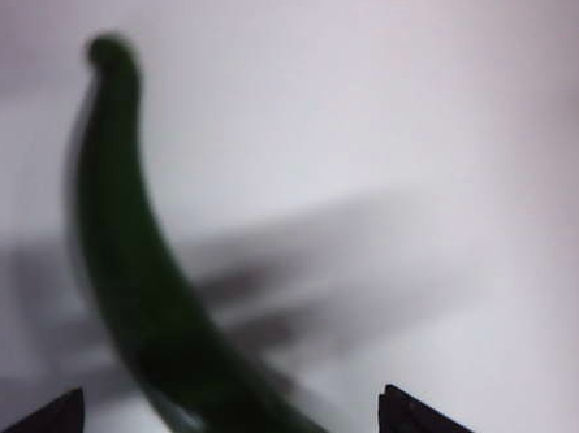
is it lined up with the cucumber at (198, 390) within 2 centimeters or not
yes
